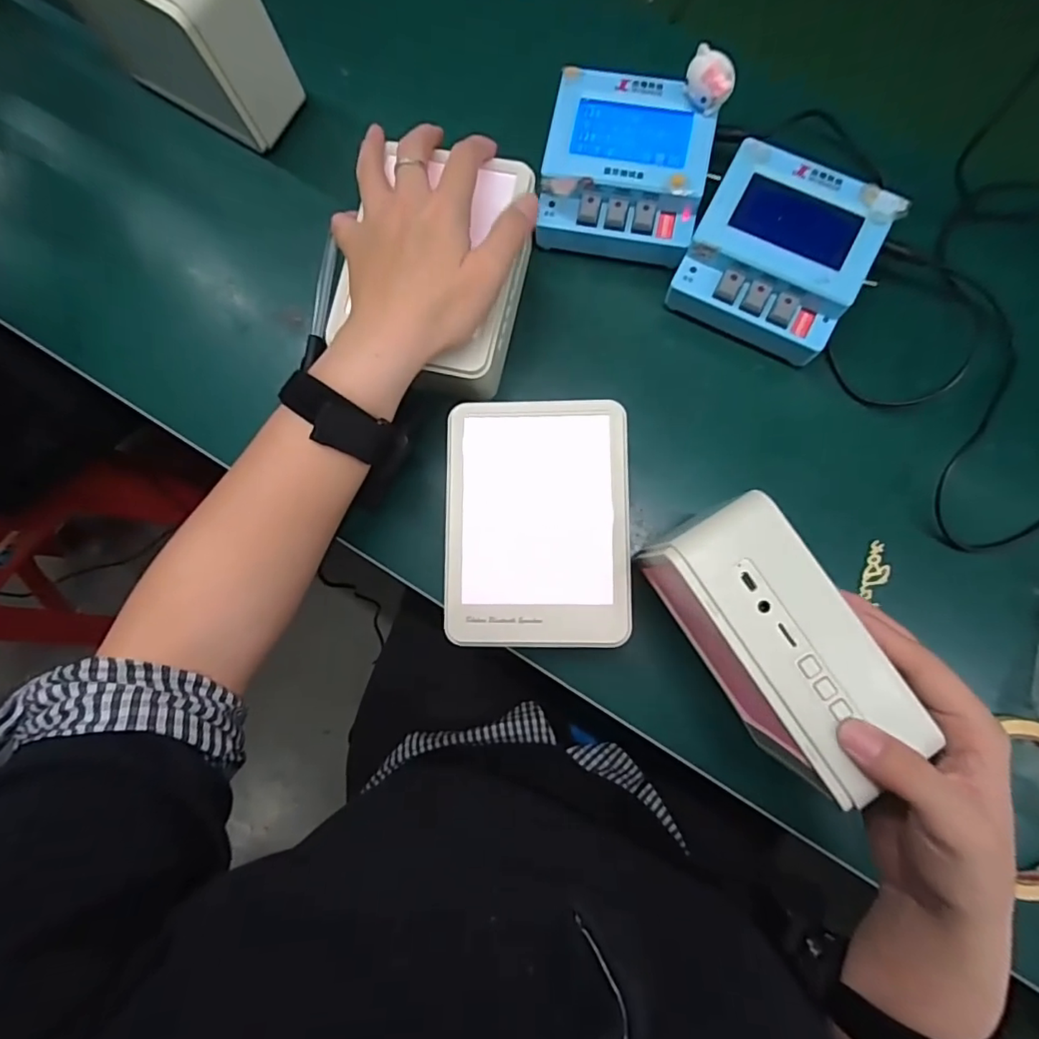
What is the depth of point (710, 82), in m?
0.317
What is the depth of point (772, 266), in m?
0.321
